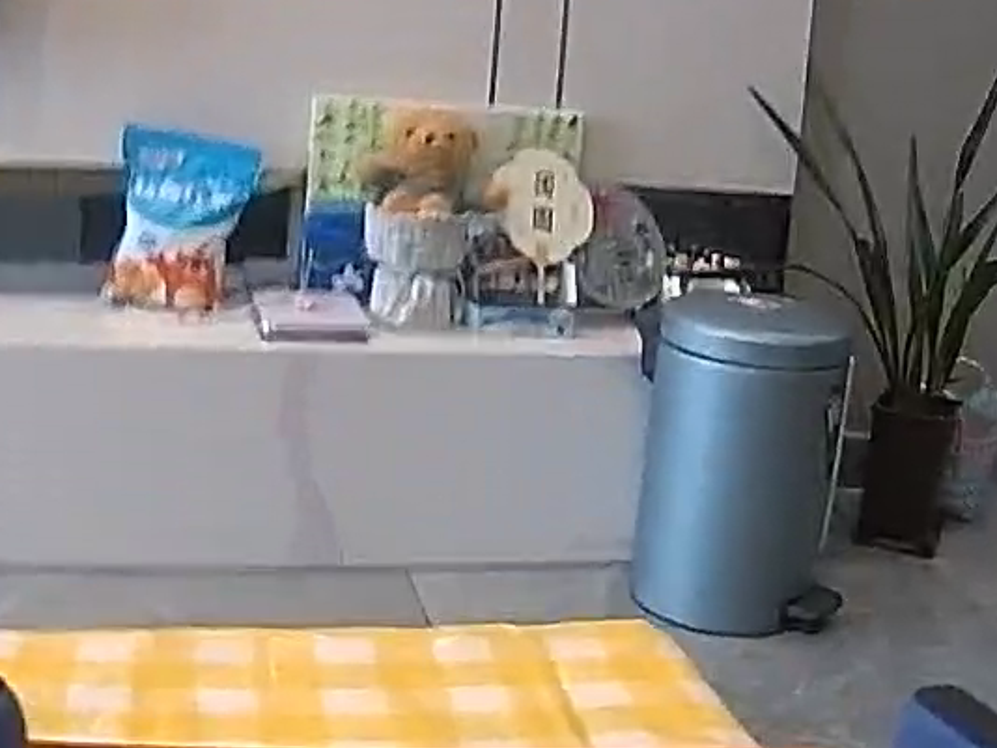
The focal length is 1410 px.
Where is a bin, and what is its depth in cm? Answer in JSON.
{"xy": [749, 381], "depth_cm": 162.5}
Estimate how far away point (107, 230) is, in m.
1.893
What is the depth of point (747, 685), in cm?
158.5
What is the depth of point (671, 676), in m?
0.735
